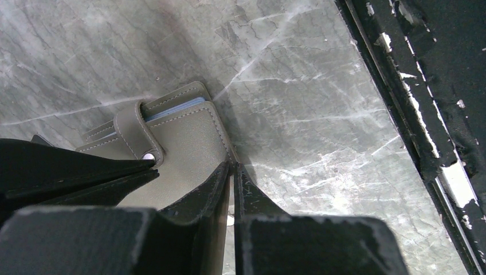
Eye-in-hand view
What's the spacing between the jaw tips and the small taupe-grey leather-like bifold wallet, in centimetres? Roughly 4.8 cm.
